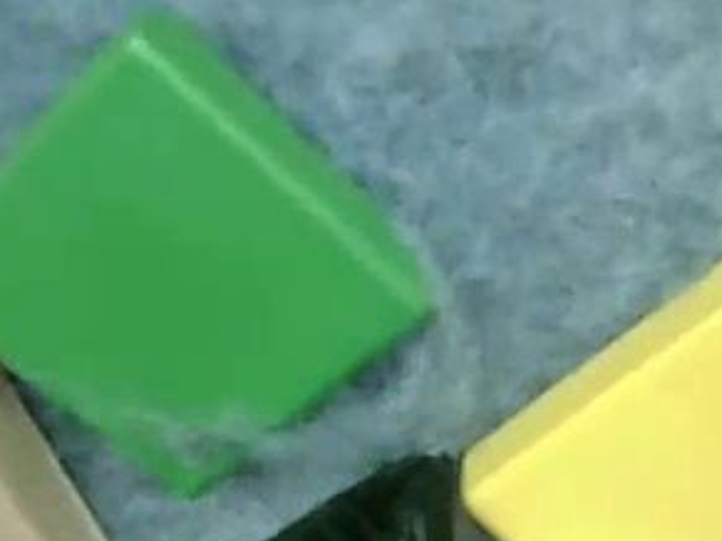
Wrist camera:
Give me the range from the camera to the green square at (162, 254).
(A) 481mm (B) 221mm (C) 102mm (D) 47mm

C

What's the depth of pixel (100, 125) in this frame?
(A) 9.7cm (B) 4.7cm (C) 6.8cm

A

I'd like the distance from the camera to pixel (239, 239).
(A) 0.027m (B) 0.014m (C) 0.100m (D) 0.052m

C

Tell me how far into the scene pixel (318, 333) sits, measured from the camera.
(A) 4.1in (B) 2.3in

A

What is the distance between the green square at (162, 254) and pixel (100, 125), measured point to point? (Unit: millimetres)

12mm

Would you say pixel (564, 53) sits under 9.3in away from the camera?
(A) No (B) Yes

B

